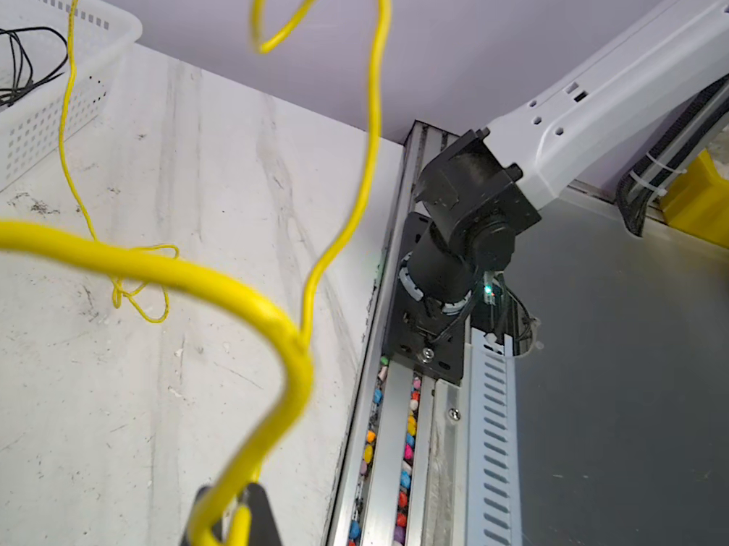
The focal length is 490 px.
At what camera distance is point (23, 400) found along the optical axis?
0.302 m

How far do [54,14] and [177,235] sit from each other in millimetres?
299

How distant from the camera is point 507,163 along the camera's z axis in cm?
40.7

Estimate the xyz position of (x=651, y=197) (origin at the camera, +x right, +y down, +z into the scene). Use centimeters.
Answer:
(35.6, -9.7, 75.9)

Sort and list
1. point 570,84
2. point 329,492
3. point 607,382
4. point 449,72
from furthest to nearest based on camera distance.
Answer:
point 449,72 → point 607,382 → point 570,84 → point 329,492

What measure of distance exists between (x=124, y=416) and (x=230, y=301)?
1.053 feet

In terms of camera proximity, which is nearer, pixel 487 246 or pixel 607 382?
pixel 487 246

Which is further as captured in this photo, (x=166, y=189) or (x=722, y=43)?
(x=166, y=189)

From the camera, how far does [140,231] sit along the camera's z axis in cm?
43.6

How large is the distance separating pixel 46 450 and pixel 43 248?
0.311 meters

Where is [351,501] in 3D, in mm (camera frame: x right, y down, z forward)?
(-14, 151, 367)

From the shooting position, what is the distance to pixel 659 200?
2.683 feet

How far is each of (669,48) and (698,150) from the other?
38.7cm

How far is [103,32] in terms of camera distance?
0.481 m

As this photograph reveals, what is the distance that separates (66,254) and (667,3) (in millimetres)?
450

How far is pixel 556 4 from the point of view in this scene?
0.650 metres

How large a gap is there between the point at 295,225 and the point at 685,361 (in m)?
0.415

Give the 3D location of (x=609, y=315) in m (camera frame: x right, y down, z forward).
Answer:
(0.246, 0.039, 0.615)

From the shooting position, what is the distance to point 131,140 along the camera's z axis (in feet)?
1.668

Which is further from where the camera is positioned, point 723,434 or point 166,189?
point 723,434

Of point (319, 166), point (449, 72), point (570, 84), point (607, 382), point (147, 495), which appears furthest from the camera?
point (449, 72)

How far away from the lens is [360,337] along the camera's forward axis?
460mm

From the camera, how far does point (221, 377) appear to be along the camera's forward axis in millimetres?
378
